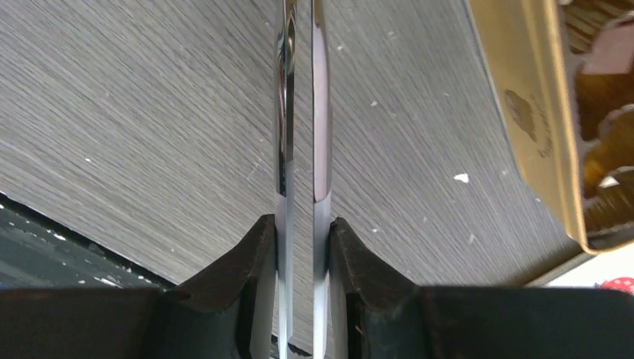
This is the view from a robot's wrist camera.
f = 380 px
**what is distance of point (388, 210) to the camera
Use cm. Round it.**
It's about 24 centimeters away.

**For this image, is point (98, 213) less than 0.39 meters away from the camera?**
yes

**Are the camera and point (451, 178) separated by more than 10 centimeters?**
yes

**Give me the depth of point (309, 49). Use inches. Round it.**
Close to 6 inches.

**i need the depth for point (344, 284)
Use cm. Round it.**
About 8 centimeters from the camera.

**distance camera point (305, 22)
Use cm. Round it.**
The depth is 15 centimeters.

